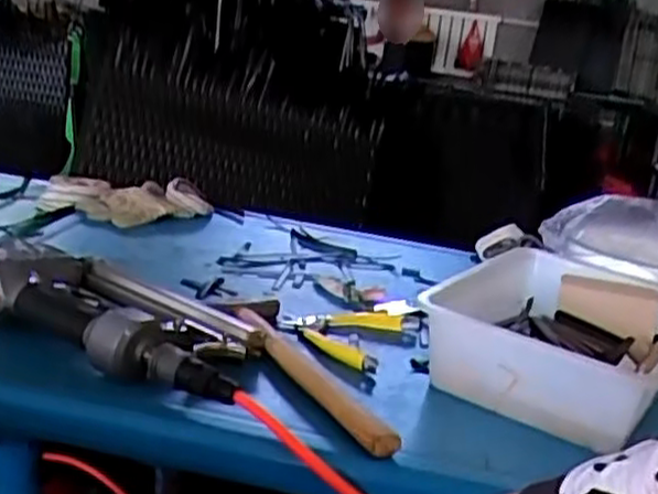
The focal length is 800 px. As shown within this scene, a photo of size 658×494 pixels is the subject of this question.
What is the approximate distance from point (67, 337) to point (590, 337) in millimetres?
500

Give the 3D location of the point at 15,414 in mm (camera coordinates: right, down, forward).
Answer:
(-237, 126, 612)

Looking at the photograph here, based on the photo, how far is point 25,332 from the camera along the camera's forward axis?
2.234ft

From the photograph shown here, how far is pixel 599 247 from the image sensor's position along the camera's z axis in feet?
2.895

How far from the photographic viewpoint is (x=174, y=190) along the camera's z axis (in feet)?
3.753

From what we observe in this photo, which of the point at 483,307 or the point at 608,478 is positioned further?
the point at 483,307

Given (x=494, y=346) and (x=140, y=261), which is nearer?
(x=494, y=346)

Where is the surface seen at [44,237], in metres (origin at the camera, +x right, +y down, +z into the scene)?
(-0.335, -0.011, 0.952)

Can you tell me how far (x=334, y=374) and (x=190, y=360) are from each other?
144 mm

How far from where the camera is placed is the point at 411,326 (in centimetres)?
81.3

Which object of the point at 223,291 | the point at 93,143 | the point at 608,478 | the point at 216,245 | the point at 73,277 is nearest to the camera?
the point at 608,478

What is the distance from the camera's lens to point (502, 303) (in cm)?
84.2

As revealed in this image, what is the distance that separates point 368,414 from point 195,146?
1.312 meters

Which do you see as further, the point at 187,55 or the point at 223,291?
the point at 187,55

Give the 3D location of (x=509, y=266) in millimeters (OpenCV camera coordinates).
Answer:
(193, 21, 855)

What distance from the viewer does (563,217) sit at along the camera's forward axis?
0.928 metres

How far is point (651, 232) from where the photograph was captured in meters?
0.892

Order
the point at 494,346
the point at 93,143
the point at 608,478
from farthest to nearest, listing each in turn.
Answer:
the point at 93,143, the point at 494,346, the point at 608,478

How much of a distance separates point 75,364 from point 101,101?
1189mm

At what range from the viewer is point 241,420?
58.9cm

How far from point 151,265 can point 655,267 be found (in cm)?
56.5

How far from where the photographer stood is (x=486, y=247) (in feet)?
3.559

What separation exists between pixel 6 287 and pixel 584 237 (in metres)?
0.601
